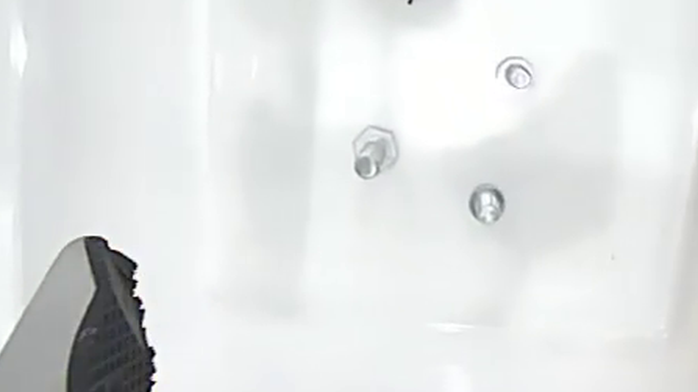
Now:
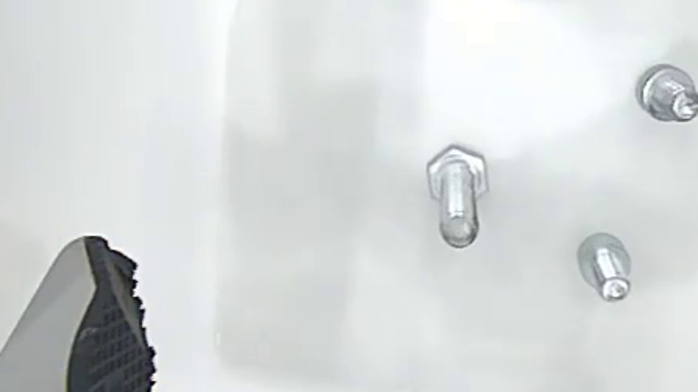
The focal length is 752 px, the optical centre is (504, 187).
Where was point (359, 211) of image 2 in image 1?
[307, 180]
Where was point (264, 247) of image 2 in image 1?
[241, 212]
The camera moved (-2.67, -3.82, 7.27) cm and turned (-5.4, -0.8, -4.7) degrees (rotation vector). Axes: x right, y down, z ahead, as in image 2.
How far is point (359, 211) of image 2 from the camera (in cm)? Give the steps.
In image 1: (307, 180)
Lens distortion: small
With the camera's turn undone = (307, 180) rotated by (5.4, 0.8, 4.7) degrees = (321, 93)
Parallax in y = 93 - 211 = -118 px
Pixels from centre = 93 - 187 = -94 px
Depth = (focal length * move down - pixels from centre * move ahead) / parallax = (752 * (-3.82) - (-94) * 7.27) / (-118) = (-2872.64 - (-683.38)) / (-118) = -2189.26 / (-118) = 18.6 cm
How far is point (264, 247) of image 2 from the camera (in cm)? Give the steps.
In image 1: (241, 212)
Lens distortion: small
With the camera's turn undone = (241, 212) rotated by (5.4, 0.8, 4.7) degrees = (254, 120)
Parallax in y = 120 - 247 = -127 px
Pixels from centre = 120 - 187 = -67 px
Depth = (focal length * move down - pixels from centre * move ahead) / parallax = (752 * (-3.82) - (-67) * 7.27) / (-127) = (-2872.64 - (-487.09)) / (-127) = -2385.55 / (-127) = 18.8 cm
